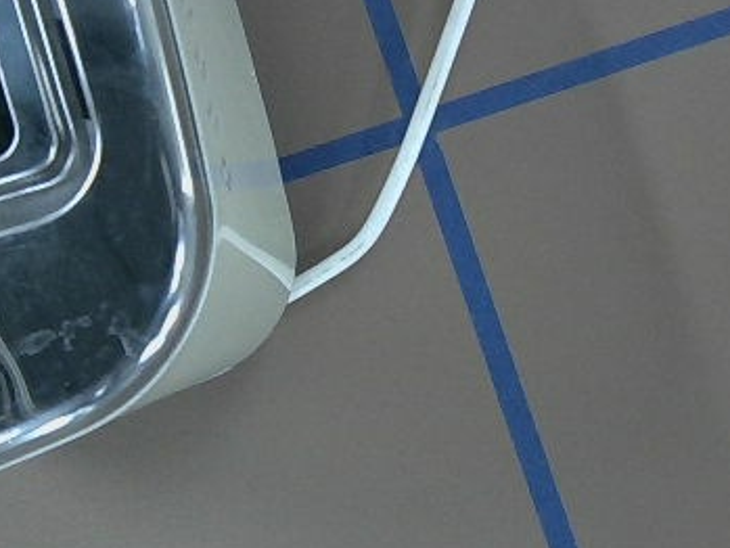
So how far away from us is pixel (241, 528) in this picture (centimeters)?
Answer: about 36.6 cm
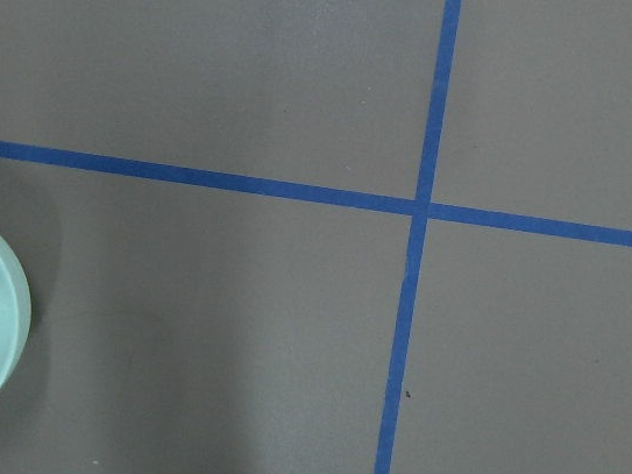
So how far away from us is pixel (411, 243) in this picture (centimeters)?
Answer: about 34.9 cm
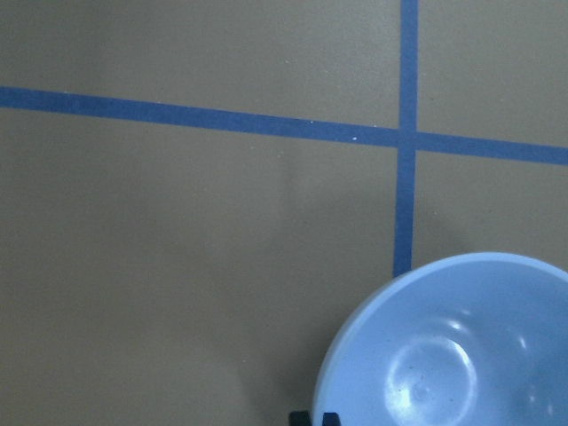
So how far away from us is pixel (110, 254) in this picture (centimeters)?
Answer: about 19.3 cm
